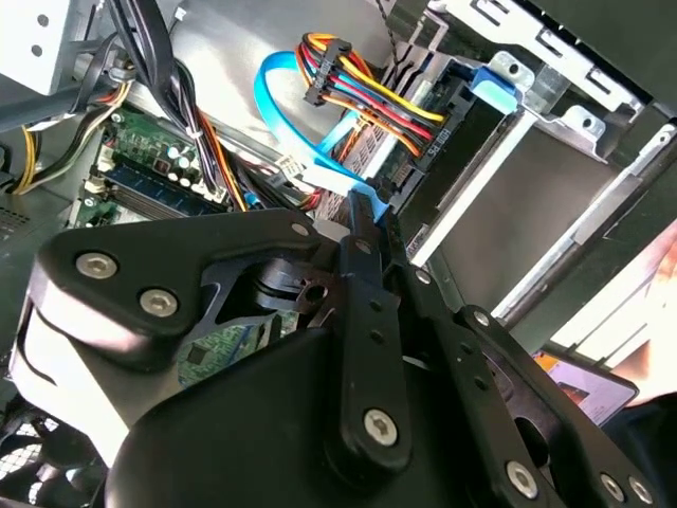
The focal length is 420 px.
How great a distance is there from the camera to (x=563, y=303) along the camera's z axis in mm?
173

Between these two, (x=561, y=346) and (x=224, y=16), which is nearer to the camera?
(x=224, y=16)

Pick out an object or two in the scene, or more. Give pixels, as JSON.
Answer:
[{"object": "blue ribbon cable", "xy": [287, 121]}]

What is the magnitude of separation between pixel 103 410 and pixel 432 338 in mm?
66

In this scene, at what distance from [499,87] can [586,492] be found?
0.402 ft

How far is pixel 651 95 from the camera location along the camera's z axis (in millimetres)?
137

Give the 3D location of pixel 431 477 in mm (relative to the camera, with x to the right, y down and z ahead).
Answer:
(15, 37, 67)

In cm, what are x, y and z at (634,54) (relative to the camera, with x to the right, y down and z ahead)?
(9.3, -6.2, 12.9)

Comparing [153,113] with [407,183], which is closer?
[407,183]

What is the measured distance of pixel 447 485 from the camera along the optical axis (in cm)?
6.7

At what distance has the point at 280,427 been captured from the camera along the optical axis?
0.211 feet

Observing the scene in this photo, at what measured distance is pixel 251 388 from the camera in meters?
0.07

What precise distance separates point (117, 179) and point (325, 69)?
203mm

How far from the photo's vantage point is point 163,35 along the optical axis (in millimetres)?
175

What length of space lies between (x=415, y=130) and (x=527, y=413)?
0.333 feet

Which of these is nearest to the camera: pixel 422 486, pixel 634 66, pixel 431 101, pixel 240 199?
pixel 422 486

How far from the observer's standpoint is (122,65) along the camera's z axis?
0.807ft

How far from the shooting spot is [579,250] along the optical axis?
165 millimetres
